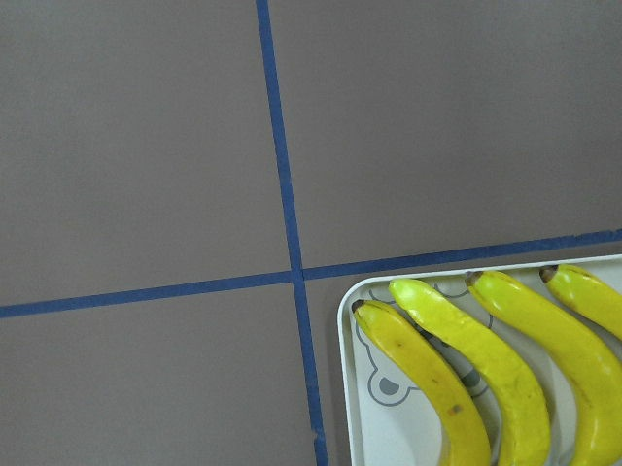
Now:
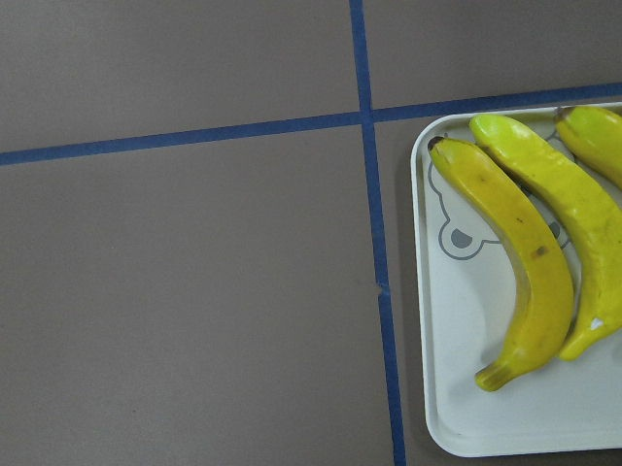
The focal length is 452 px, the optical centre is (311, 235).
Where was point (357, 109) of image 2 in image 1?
[288, 268]
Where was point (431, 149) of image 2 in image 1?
[353, 312]
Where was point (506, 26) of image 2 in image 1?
[421, 194]
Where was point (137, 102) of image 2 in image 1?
[86, 264]
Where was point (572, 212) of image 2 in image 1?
[484, 370]
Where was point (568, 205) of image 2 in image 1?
[479, 364]
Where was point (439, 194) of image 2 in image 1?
[367, 346]
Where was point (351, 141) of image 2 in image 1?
[284, 298]
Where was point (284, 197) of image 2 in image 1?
[223, 350]
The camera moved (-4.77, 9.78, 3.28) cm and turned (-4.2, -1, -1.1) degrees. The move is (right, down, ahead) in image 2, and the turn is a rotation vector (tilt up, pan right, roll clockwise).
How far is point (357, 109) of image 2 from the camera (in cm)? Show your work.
Same point in image 1: (288, 268)
Lens distortion: small
Corrected for the turn = (288, 268) rotated by (4.2, 1, 1.1) degrees = (296, 234)
Parallax in y = 234 - 109 = 125 px
Pixels from centre = 234 - 235 = -1 px
Depth = (focal length * move down - pixels from centre * move ahead) / parallax = (452 * 9.78 - (-1) * 3.28) / 125 = (4420.56 - (-3.28)) / 125 = 4423.84 / 125 = 35.4 cm
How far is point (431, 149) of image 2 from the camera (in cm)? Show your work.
Same point in image 1: (353, 312)
Lens distortion: small
Corrected for the turn = (353, 312) rotated by (4.2, 1, 1.1) degrees = (359, 279)
Parallax in y = 279 - 149 = 130 px
Pixels from centre = 279 - 235 = 44 px
Depth = (focal length * move down - pixels from centre * move ahead) / parallax = (452 * 9.78 - 44 * 3.28) / 130 = (4420.56 - 144.32) / 130 = 4276.24 / 130 = 32.9 cm
